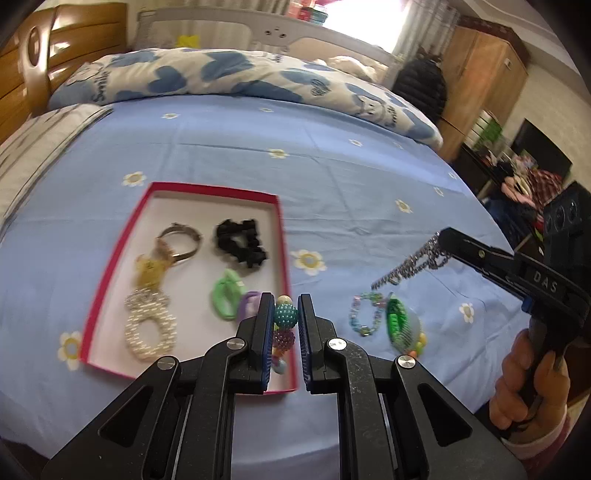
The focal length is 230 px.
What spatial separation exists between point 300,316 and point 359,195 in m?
0.43

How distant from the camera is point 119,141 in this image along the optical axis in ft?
1.31

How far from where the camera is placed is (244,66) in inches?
26.71

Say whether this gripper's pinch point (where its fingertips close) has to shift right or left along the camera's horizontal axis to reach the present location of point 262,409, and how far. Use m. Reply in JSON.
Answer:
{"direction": "left", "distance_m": 0.022}

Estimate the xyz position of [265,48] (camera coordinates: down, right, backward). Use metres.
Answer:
(-1.283, -0.134, -1.086)

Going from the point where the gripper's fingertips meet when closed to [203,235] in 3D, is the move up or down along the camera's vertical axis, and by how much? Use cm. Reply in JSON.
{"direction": "up", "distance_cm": 4.7}

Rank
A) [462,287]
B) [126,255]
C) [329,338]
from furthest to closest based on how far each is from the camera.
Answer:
[462,287] → [126,255] → [329,338]

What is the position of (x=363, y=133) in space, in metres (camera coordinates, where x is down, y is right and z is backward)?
(-0.441, 0.311, -0.799)

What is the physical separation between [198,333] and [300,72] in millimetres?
996

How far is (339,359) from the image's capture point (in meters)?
0.07

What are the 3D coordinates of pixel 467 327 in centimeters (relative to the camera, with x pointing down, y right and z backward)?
(15.2, 32.9, -29.4)

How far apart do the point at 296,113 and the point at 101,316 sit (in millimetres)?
821

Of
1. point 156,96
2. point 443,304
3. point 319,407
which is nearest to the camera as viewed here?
point 319,407

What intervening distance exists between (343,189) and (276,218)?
20.4cm

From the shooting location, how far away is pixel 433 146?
1.07 m

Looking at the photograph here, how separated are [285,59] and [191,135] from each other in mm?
727

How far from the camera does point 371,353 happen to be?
9.54 inches

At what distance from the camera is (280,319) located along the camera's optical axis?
0.11m

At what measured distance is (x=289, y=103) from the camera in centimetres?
76.9

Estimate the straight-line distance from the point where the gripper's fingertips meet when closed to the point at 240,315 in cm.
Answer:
11.5

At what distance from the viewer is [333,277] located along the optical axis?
1.027 ft

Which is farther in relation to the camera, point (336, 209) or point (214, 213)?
point (336, 209)

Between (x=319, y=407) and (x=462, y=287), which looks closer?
(x=319, y=407)

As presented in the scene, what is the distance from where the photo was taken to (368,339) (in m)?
0.26

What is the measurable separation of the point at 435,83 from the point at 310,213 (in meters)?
2.36

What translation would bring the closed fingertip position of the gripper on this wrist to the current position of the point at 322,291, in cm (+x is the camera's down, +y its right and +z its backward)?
(2.8, 4.9, -16.2)

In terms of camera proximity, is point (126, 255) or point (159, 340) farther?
point (126, 255)
